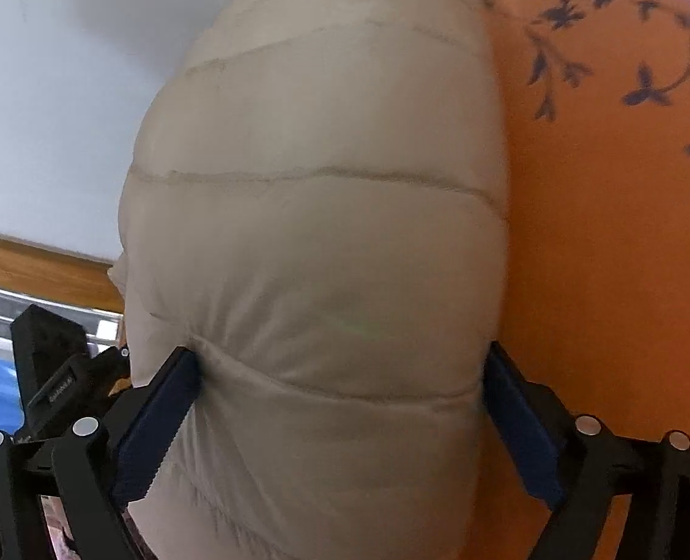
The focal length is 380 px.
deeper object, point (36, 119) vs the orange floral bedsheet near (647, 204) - Point (36, 119).
